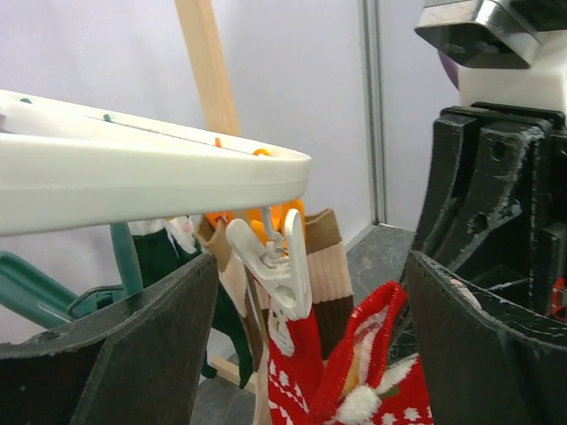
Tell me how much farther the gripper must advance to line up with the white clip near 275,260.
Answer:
Approx. 0.7 cm
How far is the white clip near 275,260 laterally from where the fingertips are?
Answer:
1.5 cm left
